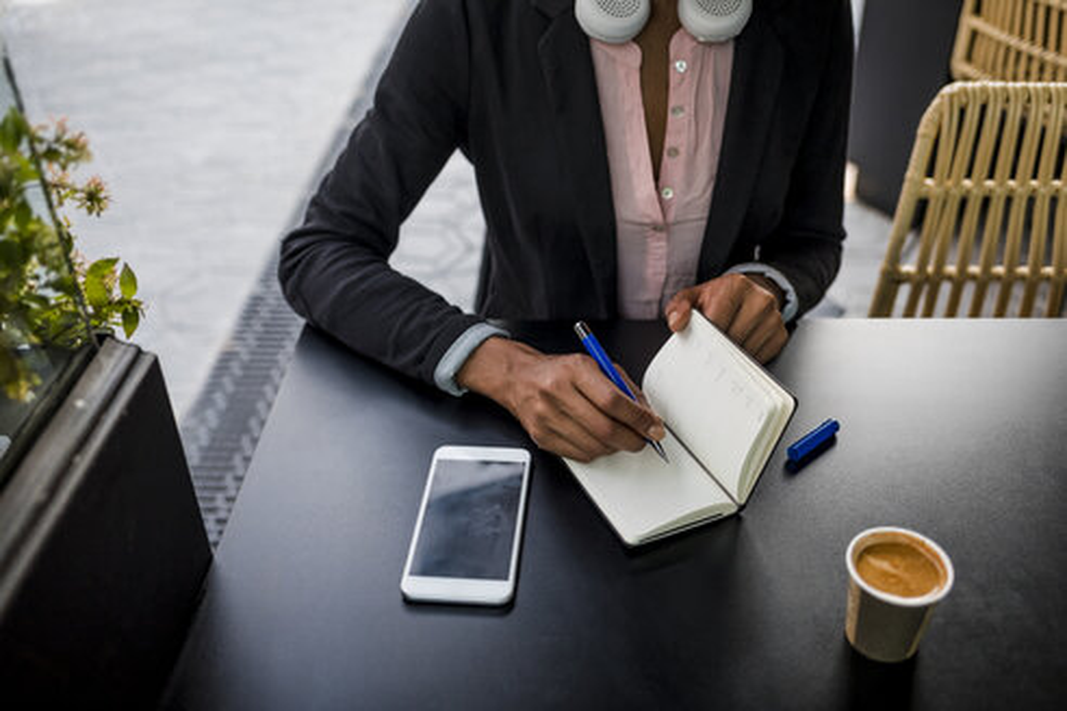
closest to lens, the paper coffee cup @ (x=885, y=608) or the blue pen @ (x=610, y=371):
paper coffee cup
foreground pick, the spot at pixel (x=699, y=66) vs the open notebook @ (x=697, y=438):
open notebook @ (x=697, y=438)
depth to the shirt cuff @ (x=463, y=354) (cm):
115.6
